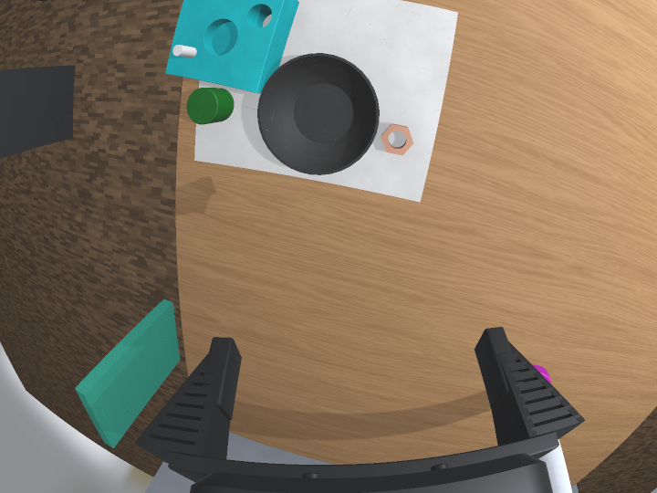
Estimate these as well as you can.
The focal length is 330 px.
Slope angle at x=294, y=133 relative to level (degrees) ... 38
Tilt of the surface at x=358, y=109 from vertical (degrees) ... 52
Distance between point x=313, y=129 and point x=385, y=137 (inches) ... 3.4
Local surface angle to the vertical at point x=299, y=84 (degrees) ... 50
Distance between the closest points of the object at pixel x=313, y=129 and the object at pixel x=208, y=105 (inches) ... 1.9
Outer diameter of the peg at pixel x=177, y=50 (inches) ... 0.5
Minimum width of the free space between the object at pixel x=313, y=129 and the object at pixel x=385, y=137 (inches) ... 0.6
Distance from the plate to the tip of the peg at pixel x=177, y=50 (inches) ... 1.2
